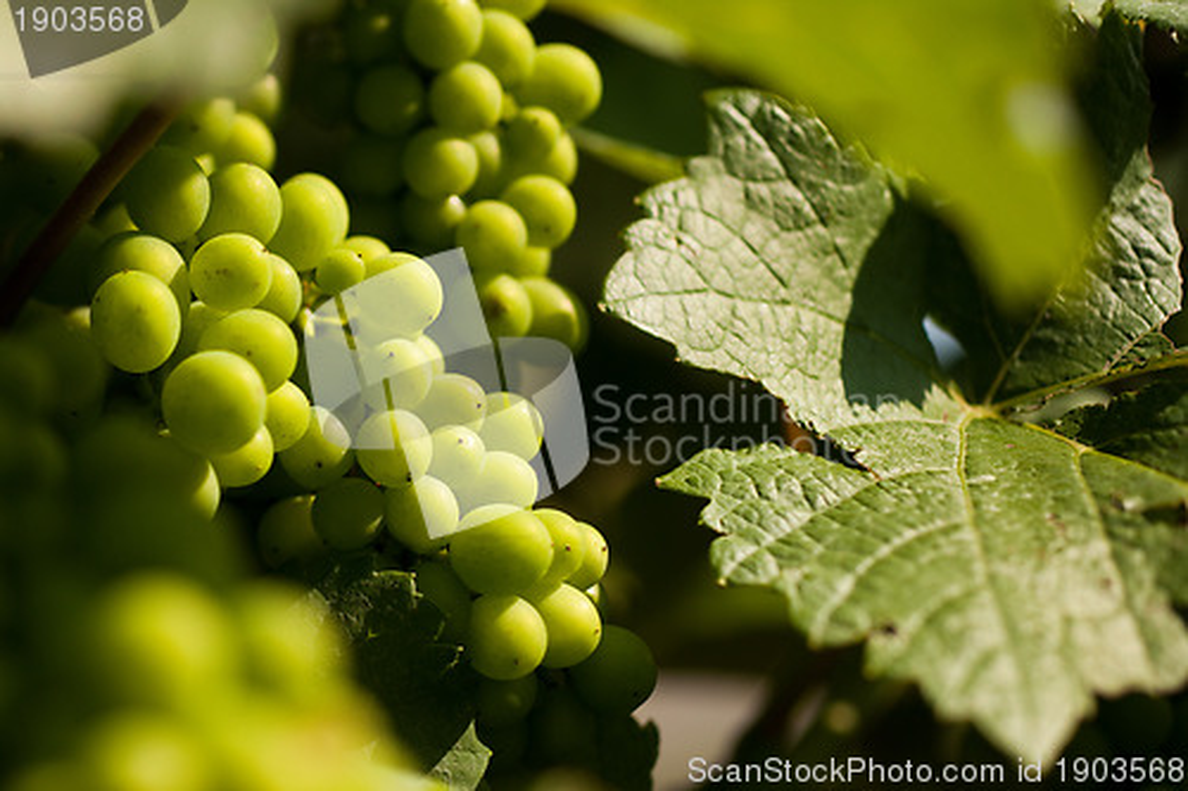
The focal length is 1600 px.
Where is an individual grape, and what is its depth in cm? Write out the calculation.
Location: (215, 402)
Edges: (165, 416), (262, 388)
Size in pixels = √((262 - 165)² + (416 - 388)²) = 101 px
Physical size ≈ 1.3 cm
Depth = focal length · physical size / size in pixels = 1600 · 1.3 / 101 = 20.6 cm
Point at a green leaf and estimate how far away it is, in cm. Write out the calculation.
Location: (409, 668)
Edges: (352, 561), (476, 787)
Size in pixels = √((476 - 352)² + (787 - 561)²) = 258 px
Physical size ≈ 3.9 cm
Depth = focal length · physical size / size in pixels = 1600 · 3.9 / 258 = 24.2 cm
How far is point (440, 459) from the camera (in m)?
0.250
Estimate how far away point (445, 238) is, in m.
0.290
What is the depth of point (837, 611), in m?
0.233
